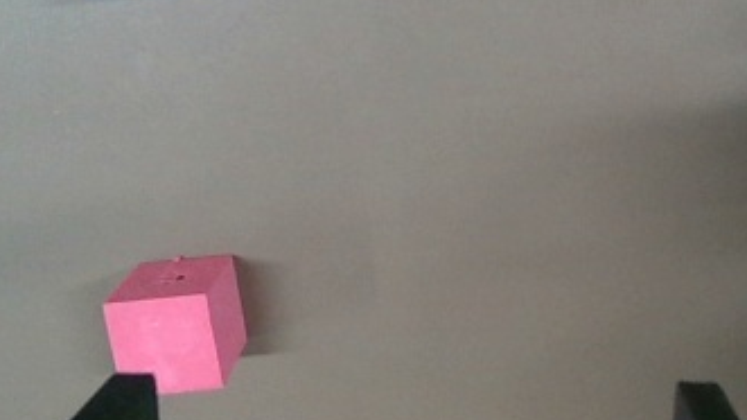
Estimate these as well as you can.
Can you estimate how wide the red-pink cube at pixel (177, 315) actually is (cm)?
7.5 centimeters

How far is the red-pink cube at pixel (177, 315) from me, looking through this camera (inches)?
19.4 inches

